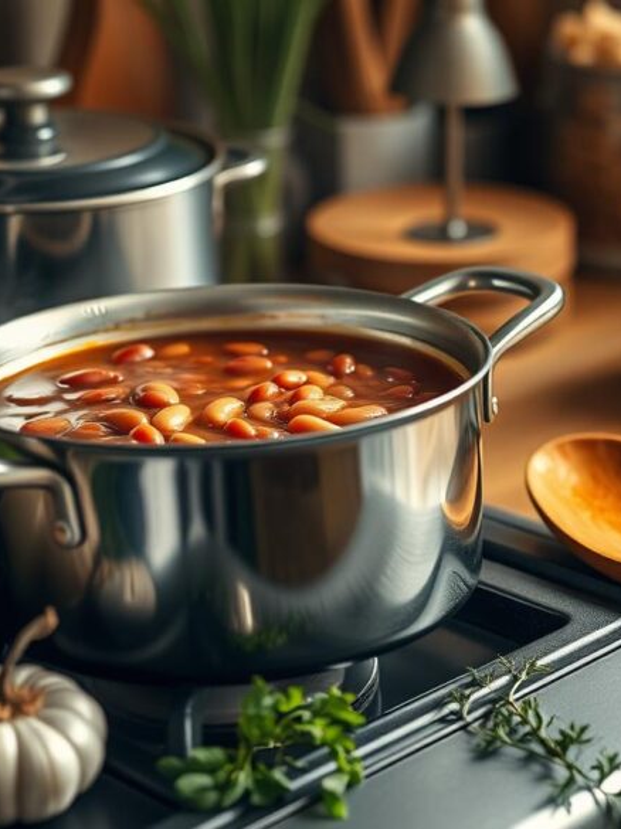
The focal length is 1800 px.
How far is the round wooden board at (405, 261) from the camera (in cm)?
160.4
